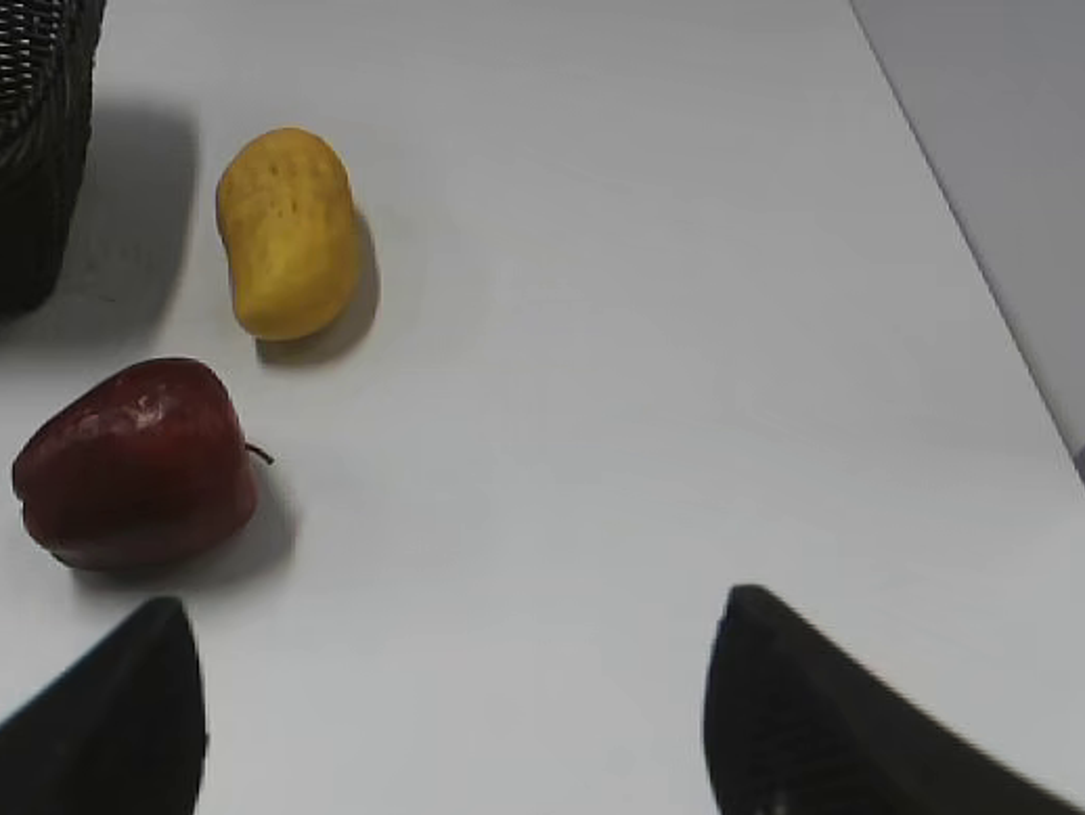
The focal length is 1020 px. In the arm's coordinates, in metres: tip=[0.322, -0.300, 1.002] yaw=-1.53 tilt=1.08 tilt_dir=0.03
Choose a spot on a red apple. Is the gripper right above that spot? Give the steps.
Red apple: pixel (137, 468)
Where the gripper would land: below the image
Gap right in the image ≈ -0.098 m
Gap up in the image ≈ 0.151 m
Image right, in the arm's axes = (cos(yaw), sin(yaw)) = (cos(-1.53), sin(-1.53)) = (0.041, -0.999)
Image up, in the arm's axes = (-sin(yaw), cos(yaw)) = (0.999, 0.041)
Move = gap right * image right + gap up * image up = -0.098 * (0.041, -0.999) + 0.151 * (0.999, 0.041) = (0.147, 0.104) m
Target = tip + move = (0.322, -0.300) + (0.147, 0.104) = (0.469, -0.196) m
Length of the move = sqrt(0.147^2 + 0.104^2) = 0.180 m
Lined up (within 0.02 m)? 0.180 >= 0.02, so no
